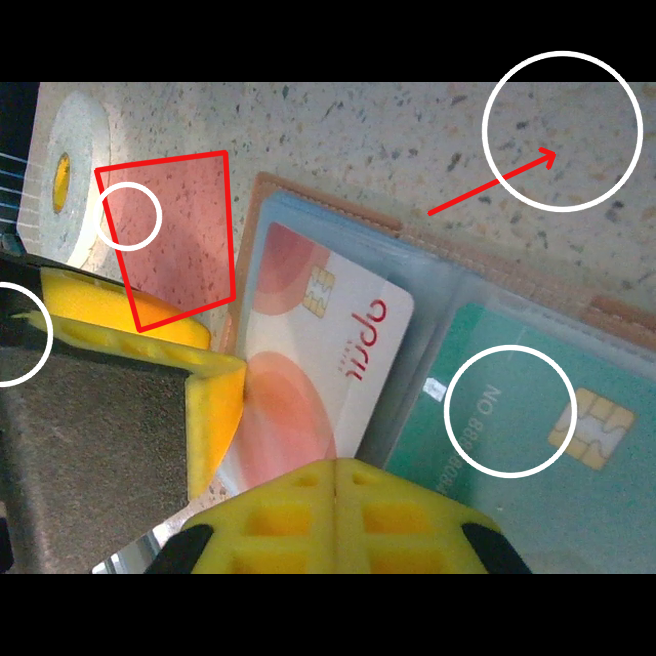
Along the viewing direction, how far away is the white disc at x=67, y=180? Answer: 10.7 inches.
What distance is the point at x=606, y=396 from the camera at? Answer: 2.5 inches.
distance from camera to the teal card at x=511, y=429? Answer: 2.9 inches.
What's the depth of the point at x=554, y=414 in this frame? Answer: 2.7 inches.
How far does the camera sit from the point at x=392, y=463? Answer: 3.6 inches.
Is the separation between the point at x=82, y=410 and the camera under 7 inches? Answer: Yes.
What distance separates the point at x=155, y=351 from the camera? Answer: 4.1 inches.
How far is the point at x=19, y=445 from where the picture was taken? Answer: 3.0 inches.
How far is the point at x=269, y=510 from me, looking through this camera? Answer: 2.8 inches.
